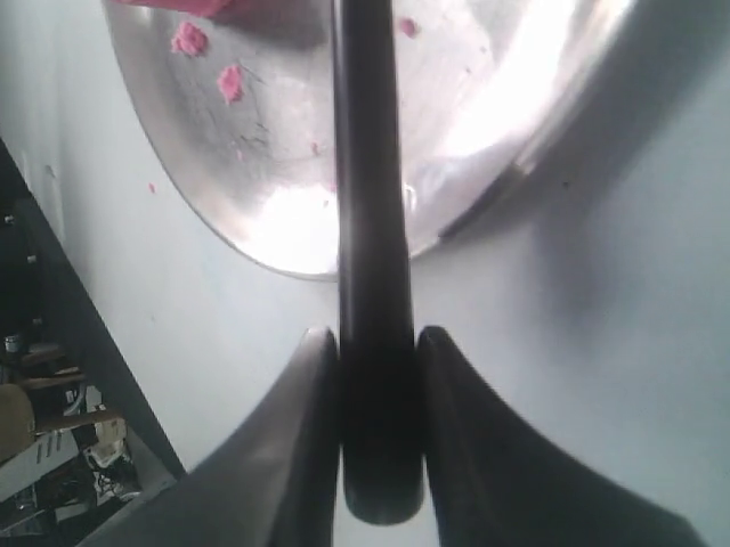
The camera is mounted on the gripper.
Q1. What's the depth to the spot at (451, 161)?
A1. 12.8 cm.

Q2. What's the depth to the spot at (63, 143)?
A2. 40.9 cm.

Q3. What's the depth to the spot at (368, 465)?
A3. 10.2 cm.

